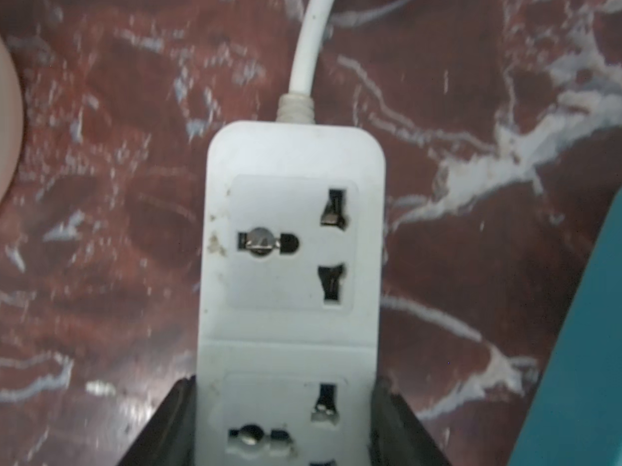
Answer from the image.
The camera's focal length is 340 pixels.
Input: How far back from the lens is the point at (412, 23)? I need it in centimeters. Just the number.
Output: 12.0
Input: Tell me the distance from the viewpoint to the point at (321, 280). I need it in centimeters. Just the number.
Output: 9.4
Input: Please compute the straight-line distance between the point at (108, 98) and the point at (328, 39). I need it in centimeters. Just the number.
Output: 8.5
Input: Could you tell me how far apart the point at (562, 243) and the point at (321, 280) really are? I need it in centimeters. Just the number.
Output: 9.3
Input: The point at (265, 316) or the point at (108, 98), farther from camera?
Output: point at (108, 98)
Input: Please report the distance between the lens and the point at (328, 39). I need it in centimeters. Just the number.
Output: 11.9
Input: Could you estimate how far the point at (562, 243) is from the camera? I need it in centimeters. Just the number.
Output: 12.9
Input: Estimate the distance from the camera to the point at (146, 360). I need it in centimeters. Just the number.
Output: 12.3
